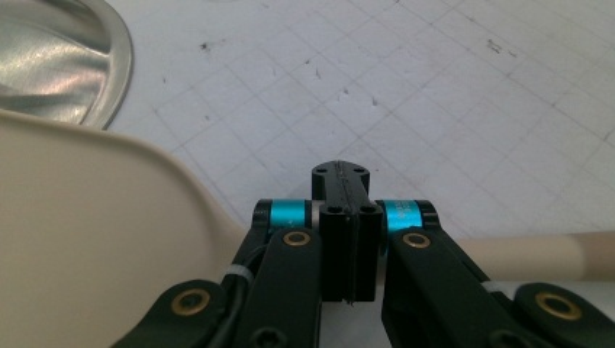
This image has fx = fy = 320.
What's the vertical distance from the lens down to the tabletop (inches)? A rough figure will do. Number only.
4
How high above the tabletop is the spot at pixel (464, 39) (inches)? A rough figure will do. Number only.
0
